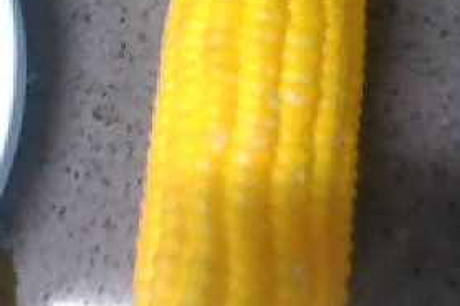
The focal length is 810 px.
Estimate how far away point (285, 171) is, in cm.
17.1
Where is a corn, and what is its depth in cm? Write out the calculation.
Position in the image: (252, 166)
Edges: (165, 42), (361, 56)
Apparent size = √((361 − 165)² + (56 − 42)²) = 196 px
True size ≈ 4.5 cm
Depth = focal length × true size / apparent size = 810 × 4.5 / 196 = 18.6 cm
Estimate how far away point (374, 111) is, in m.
0.22
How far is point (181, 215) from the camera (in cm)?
17.3
